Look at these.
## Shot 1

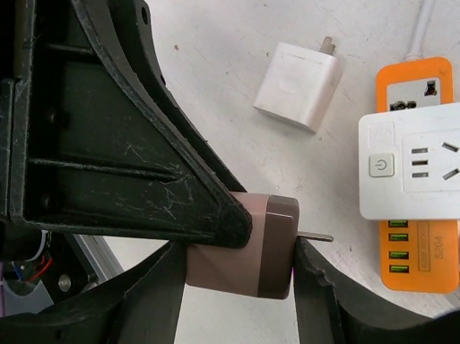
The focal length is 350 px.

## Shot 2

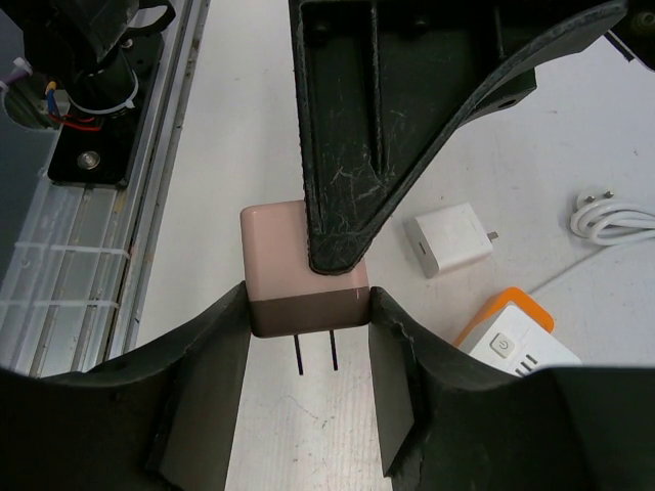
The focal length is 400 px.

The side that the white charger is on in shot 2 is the right.
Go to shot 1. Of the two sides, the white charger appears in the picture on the right.
